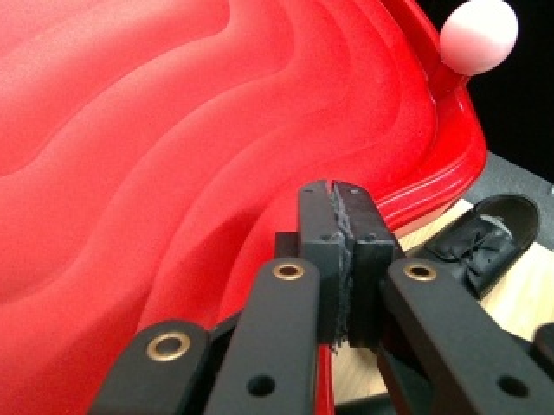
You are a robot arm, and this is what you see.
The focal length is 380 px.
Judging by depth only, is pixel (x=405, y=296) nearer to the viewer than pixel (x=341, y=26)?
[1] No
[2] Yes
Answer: [2] Yes
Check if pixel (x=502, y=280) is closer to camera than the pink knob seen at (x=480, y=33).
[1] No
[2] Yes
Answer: [1] No
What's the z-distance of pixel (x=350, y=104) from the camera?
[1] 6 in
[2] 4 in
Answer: [1] 6 in
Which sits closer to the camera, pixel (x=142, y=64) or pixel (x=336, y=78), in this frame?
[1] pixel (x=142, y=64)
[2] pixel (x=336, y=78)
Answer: [1] pixel (x=142, y=64)
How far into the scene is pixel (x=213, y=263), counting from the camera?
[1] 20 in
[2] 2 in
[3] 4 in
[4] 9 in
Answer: [3] 4 in
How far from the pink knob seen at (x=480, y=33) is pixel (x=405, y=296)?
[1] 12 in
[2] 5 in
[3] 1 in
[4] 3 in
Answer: [2] 5 in
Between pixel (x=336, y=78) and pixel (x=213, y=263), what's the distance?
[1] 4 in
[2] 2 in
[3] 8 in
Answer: [1] 4 in
